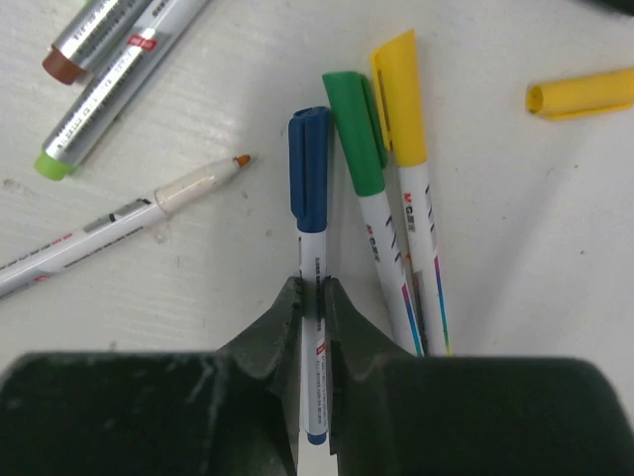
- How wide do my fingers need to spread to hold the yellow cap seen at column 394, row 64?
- The yellow cap seen at column 394, row 64 has a width of 1.4 cm.
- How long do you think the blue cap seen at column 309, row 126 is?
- The actual length of the blue cap seen at column 309, row 126 is close to 4.1 cm.
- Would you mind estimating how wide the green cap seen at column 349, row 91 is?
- The true width of the green cap seen at column 349, row 91 is 1.4 cm.
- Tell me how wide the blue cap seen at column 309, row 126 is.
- Width-wise, the blue cap seen at column 309, row 126 comes in at 1.2 cm.
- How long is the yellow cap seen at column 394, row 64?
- Tip to tip, the yellow cap seen at column 394, row 64 measures about 3.9 cm.
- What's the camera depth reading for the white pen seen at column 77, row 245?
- The white pen seen at column 77, row 245 lies at roughly 12.9 cm from the camera.
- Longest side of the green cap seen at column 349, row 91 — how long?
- Taking its longest dimension, the green cap seen at column 349, row 91 measures about 4.0 cm.
